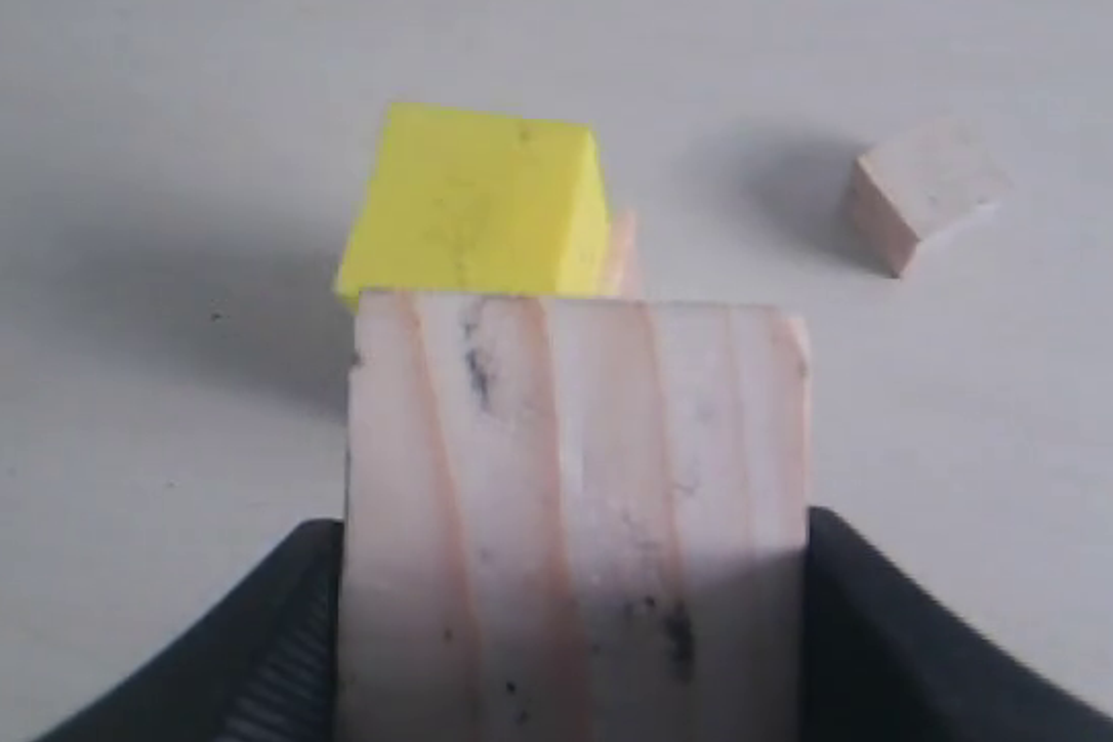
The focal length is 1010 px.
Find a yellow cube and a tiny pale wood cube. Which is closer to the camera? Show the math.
Yellow cube: pixel (484, 203), depth ≈ 27.0 cm
Tiny pale wood cube: pixel (927, 179), depth ≈ 36.8 cm
Depths: 27.0 < 36.8
Answer: yellow cube
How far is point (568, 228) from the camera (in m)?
0.264
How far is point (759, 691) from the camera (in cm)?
10.2
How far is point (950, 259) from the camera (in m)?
0.398
